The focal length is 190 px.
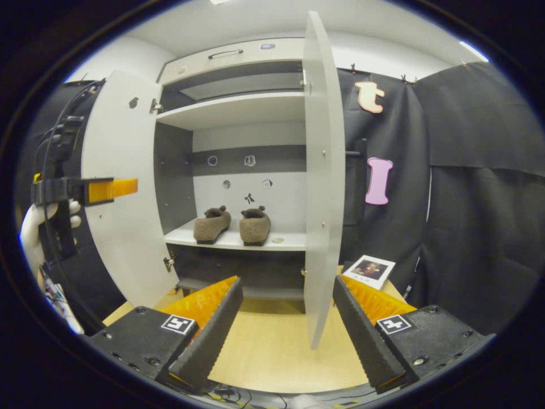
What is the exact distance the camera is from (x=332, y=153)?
178 mm

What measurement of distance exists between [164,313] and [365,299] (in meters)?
0.128

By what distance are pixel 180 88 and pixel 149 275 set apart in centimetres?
74.1

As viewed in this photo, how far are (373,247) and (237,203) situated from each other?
2.742 ft

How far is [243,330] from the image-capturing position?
0.461m

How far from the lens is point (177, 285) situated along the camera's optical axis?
21.13 inches

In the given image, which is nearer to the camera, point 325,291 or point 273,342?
point 325,291

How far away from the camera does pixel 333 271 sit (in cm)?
20.7

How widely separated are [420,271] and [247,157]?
4.308 ft

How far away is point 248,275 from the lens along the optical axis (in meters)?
0.633

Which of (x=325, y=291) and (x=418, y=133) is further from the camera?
(x=418, y=133)

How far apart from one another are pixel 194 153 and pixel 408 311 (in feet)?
2.816

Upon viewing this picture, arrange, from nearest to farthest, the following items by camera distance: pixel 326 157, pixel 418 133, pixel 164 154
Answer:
pixel 326 157 → pixel 164 154 → pixel 418 133

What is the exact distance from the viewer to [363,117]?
2.803 feet

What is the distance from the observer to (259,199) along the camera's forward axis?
742 millimetres

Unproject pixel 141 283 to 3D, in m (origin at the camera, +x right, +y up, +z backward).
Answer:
(-0.385, -0.251, -0.367)

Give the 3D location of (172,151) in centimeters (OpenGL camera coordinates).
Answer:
(-37.7, 22.3, -58.0)

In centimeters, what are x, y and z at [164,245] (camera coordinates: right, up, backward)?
(-36.5, -15.2, -51.4)

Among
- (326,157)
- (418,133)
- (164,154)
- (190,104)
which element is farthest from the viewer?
(418,133)

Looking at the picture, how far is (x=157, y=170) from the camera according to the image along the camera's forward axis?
501 mm

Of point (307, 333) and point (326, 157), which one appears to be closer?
point (326, 157)

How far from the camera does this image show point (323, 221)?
0.777 ft

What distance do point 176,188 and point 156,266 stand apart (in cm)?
33.6
